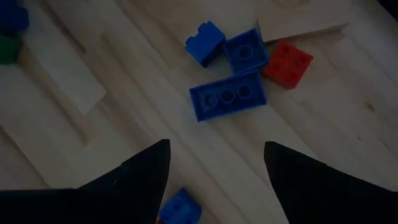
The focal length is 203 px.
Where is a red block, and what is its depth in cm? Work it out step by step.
Pixel: (287, 62)
Edges: (270, 55), (303, 75)
Size in pixels = √((303 − 270)² + (75 − 55)²) = 39 px
Physical size ≈ 3.2 cm
Depth = focal length × physical size / size in pixels = 203 × 3.2 / 39 = 16.7 cm
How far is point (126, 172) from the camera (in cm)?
6.8
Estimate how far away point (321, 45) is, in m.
0.186
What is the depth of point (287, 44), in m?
0.170
